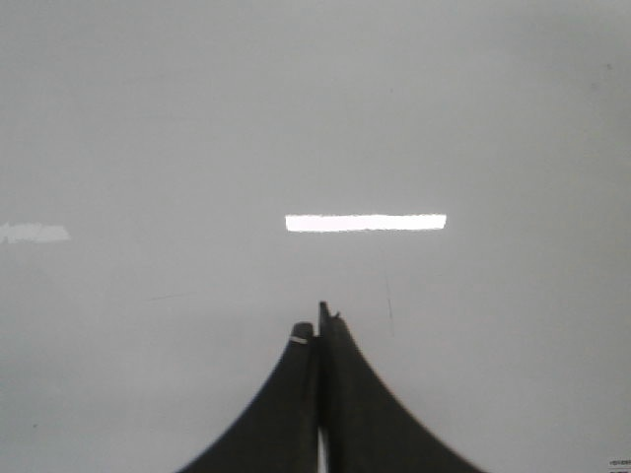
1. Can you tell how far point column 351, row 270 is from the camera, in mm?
365 millimeters.
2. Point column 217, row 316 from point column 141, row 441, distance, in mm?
106 millimeters.
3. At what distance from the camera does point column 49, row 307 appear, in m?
0.370 meters.
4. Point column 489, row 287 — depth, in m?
0.361 meters.
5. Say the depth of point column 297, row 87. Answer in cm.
38.0 centimeters.
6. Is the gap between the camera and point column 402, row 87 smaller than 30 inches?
Yes.
